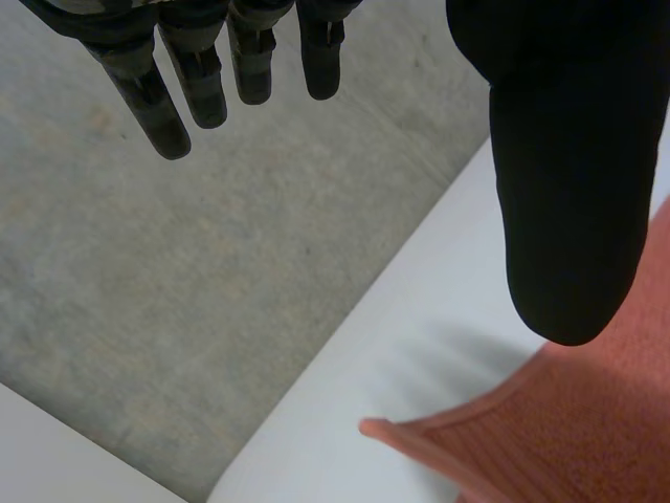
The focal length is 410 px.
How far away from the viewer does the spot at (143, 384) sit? Approximately 66.2cm.
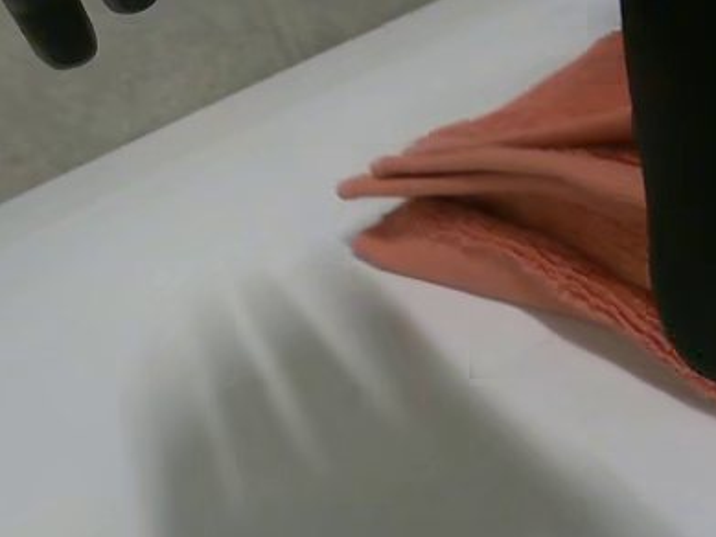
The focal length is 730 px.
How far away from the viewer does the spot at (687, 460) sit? Approximately 20.2cm.
